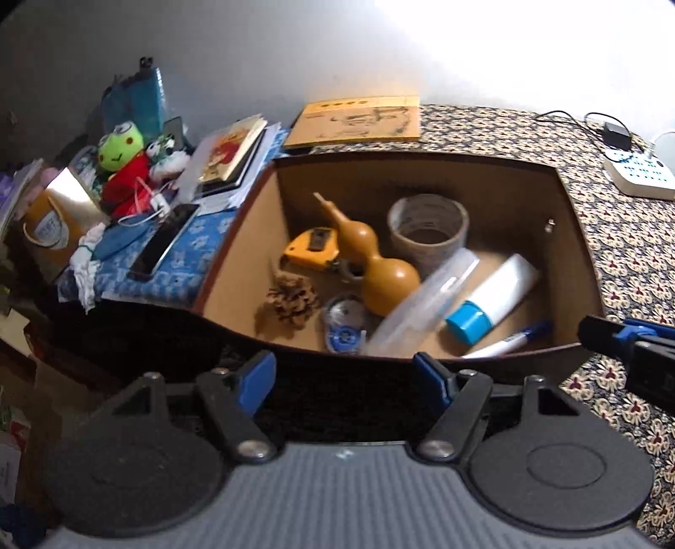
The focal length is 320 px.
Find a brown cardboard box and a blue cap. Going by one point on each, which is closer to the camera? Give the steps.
Brown cardboard box: at (570, 237), depth ≈ 23.3 cm
Blue cap: at (470, 323), depth ≈ 27.5 cm
Comparison: 23.3 < 27.5
Closer: brown cardboard box
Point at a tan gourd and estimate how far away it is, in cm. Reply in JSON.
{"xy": [380, 270], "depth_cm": 28.9}
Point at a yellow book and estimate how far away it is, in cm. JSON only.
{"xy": [359, 123], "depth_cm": 54.2}
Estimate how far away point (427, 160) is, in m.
0.30
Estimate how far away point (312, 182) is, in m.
0.35
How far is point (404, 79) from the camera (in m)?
0.55
